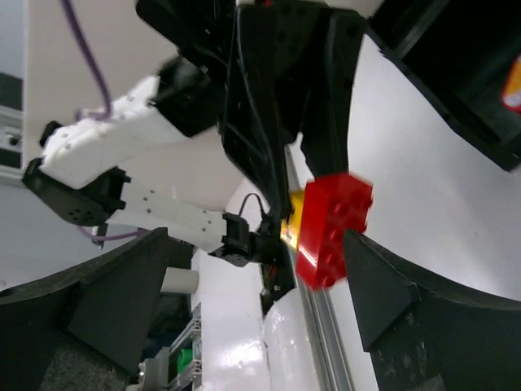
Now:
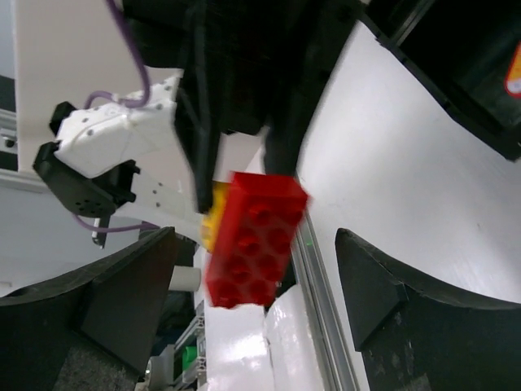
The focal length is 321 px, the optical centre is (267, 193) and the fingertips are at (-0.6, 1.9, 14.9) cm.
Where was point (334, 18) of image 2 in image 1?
[345, 34]
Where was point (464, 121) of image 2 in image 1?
[463, 132]
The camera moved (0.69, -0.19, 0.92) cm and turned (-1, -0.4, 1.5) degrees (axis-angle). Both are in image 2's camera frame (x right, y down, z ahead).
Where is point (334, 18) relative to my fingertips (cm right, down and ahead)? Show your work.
Same point in image 1: (345, 34)
Lens distortion: small
Corrected for the turn = (345, 34) rotated by (1, 0.4, -1.5) degrees = (344, 25)
Shift in x = 344 − 334 = 10 px
Pixels from centre = 344 − 267 = 77 px
Depth = (focal length × move right − pixels from centre × move ahead) ÷ shift = (321 × 0.69 − 77 × 0.92) ÷ 10 = (221.49 − 70.84) ÷ 10 = 150.65 ÷ 10 = 15.1 cm
Right of the camera = (x − centre x) × depth ÷ focal length = (334 − 267) × 15.1 ÷ 321 = 3.2 cm
Down from the camera = (y − centre y) × depth ÷ focal length = (18 − 193) × 15.1 ÷ 321 = -8.2 cm
Offset = (right, down, depth) − fingertips = (3.2, -8.2, 15.1) − (-0.6, 1.9, 14.9) = (3.8, -10.1, 0.2) cm
If I closed now, would that point be between the fingertips? no
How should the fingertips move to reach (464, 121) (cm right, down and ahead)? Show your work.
Same point in image 1: (463, 132)
Lens distortion: small
Corrected for the turn = (463, 132) rotated by (1, 0.4, -1.5) degrees = (465, 121)
Shift in x = 465 − 464 = 1 px, too small to triangulate
Estimated depth ≈ 28.4 cm
Right of the camera ≈ 17.7 cm
Down from the camera ≈ -6.4 cm
Offset = (right, down, depth) − fingertips = (17.7, -6.4, 28.4) − (-0.6, 1.9, 14.9) = (18.3, -8.3, 13.5) cm
If I closed now, would that point be between the fingertips? no
